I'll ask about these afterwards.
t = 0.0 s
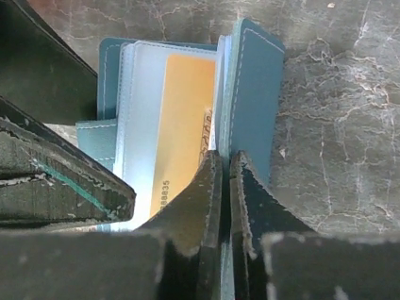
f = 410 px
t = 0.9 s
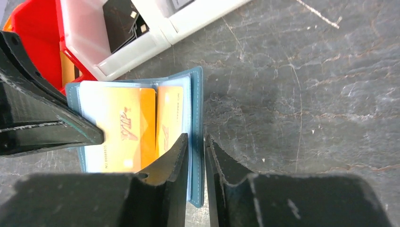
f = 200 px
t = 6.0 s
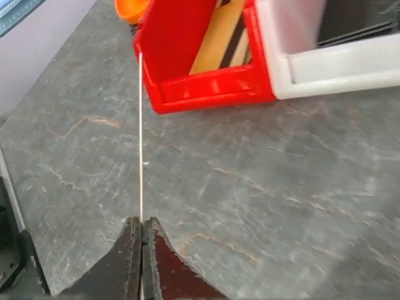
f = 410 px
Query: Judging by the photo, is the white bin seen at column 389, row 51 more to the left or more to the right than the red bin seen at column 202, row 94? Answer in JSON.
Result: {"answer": "right"}
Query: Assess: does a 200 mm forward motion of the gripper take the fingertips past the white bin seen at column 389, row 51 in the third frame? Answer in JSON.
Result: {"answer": true}
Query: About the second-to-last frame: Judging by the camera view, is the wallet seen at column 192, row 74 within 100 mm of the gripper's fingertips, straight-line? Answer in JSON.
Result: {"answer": true}
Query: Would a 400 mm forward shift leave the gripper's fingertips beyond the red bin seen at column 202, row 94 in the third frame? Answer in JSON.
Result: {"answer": true}
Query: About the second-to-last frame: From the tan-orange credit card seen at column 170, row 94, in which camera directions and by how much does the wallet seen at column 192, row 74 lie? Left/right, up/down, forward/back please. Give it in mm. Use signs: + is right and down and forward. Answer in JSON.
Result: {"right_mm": 19, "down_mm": -13, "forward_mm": -20}
